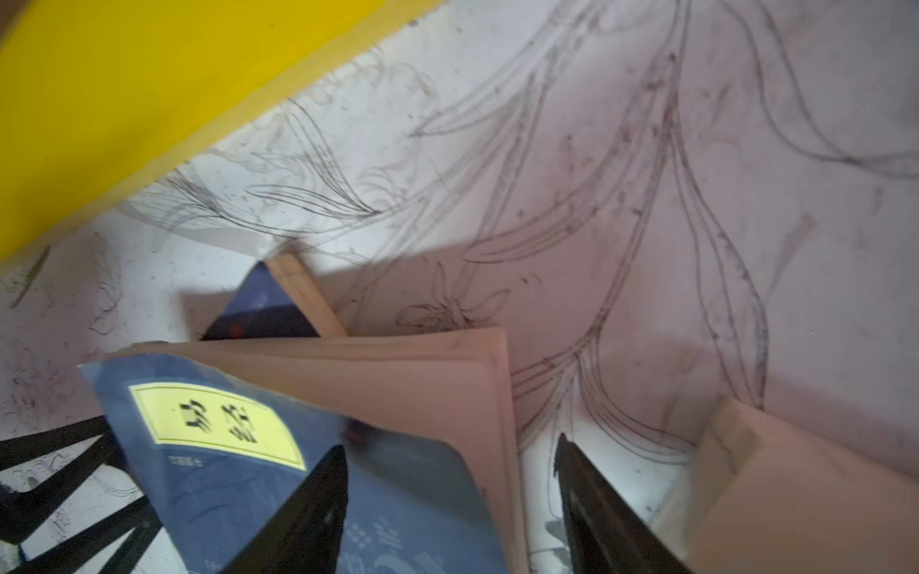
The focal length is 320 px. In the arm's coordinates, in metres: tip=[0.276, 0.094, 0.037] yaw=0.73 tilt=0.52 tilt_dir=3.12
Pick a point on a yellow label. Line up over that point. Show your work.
Yellow label: at (193, 415)
Going straight down, the gripper lands at: (477, 412)
Offset right in the picture ≈ -0.115 m
Offset up in the picture ≈ -0.007 m
Picture right, in the arm's axes = (cos(yaw), sin(yaw)) = (cos(0.73), sin(0.73)) = (0.745, 0.667)
Picture up, in the arm's axes = (-sin(yaw), cos(yaw)) = (-0.667, 0.745)
Move = offset right × picture right + offset up × picture up = -0.115 × (0.745, 0.667) + (-0.007) × (-0.667, 0.745) = (-0.081, -0.082) m
Target = tip + move = (0.276, 0.094) + (-0.081, -0.082) = (0.195, 0.012) m
Length of the move = √((-0.081)² + (-0.082)²) = 0.115 m
Lined up before moving (within 0.02 m)? 0.115 ≥ 0.02, so no
